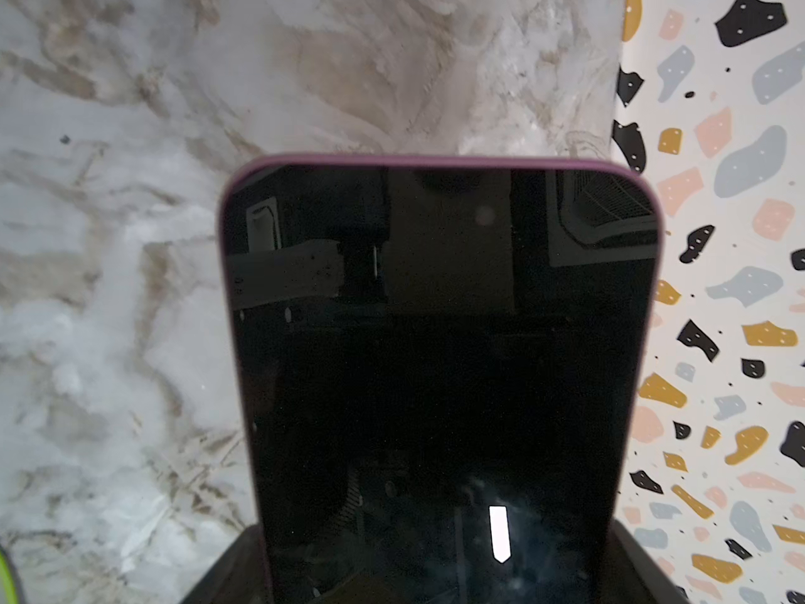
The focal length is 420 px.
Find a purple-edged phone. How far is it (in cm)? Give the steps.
Position in the image: (401, 351)
Edge pixels: (244, 411), (630, 411)
Apparent size = 630 − 244 = 386 px
Physical size ≈ 6.8 cm
Distance from the camera = focal length × physical size ÷ apparent size = 420 × 6.8 ÷ 386 = 7.4 cm
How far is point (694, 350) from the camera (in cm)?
45.2
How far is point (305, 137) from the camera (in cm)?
18.3
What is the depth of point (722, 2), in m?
0.320
